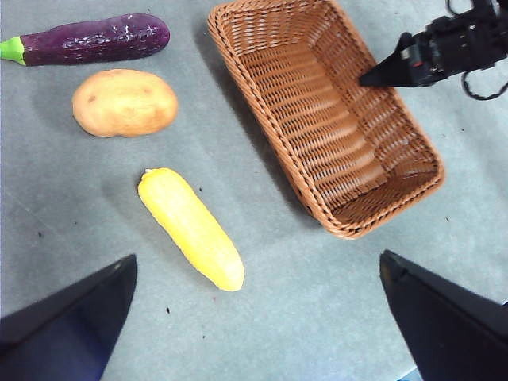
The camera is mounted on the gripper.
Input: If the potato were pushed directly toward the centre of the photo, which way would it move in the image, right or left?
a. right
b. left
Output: a.
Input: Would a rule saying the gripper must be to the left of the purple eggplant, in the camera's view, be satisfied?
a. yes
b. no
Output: b.
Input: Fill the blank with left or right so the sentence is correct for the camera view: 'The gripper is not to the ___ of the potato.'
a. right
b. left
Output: b.
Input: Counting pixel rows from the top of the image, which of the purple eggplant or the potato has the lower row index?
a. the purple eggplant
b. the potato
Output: a.
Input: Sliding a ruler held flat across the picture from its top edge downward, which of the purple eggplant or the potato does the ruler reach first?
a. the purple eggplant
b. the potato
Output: a.
